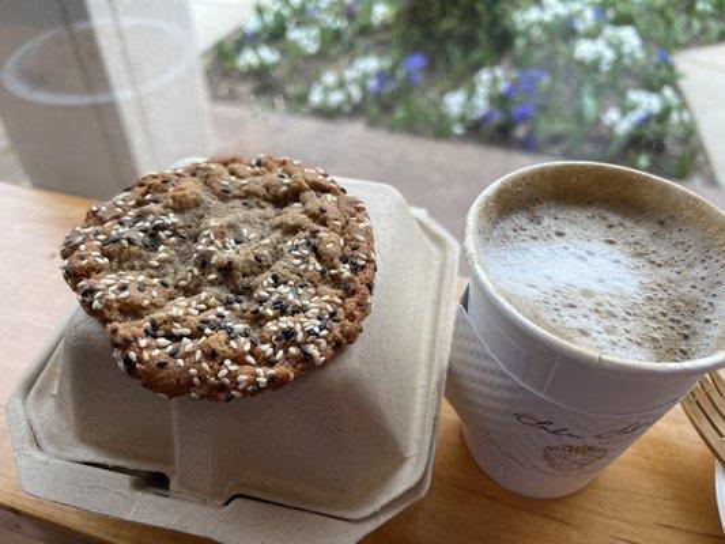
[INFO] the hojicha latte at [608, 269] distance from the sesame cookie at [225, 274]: 120 mm
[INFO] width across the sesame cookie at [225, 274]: 96 mm
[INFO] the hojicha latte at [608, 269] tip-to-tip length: 78 mm
